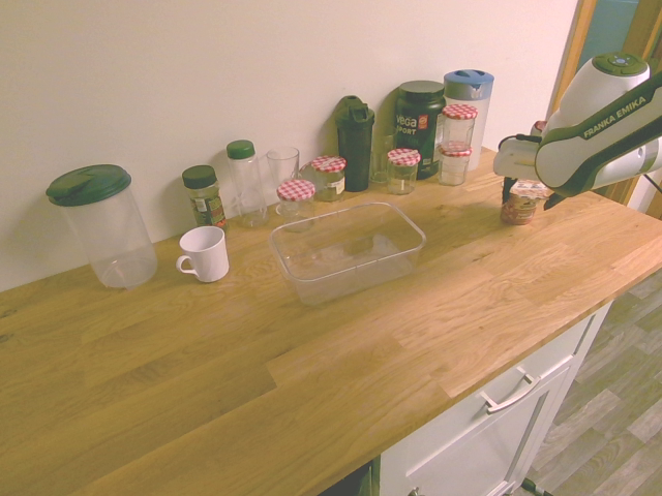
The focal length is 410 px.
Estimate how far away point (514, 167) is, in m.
0.759
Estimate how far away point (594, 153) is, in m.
0.507
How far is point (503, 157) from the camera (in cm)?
74.3
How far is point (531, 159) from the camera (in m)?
0.736
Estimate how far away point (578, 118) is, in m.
0.614
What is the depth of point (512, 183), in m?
0.807
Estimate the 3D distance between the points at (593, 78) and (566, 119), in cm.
7.4
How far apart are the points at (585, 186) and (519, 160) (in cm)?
20.2
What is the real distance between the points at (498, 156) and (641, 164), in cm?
24.3
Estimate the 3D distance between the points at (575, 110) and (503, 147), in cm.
14.2
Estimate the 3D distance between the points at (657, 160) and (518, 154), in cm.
20.9
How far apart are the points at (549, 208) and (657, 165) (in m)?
0.288
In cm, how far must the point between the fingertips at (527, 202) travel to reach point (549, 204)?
4.3
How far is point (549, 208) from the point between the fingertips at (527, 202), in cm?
4.5
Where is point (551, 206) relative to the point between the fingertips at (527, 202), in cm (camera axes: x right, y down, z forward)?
4.0, 1.1, -2.3
